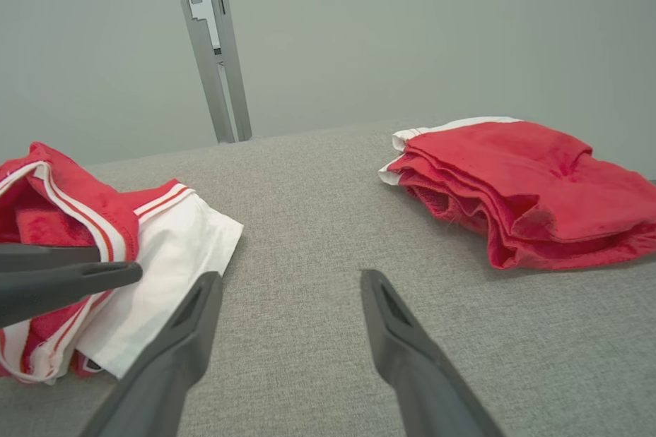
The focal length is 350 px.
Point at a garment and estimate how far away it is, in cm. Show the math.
Position in the image: (509, 178)
Edge pixels: (408, 129), (633, 258)
Span in the image = √((633 - 408)² + (258 - 129)²) = 259 px
Real span ≈ 17.7 cm
Depth = focal length × real span / span in the image = 350 × 17.7 / 259 = 23.9 cm
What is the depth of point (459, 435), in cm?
6.1
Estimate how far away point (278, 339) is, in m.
0.205
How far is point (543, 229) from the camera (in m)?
0.200
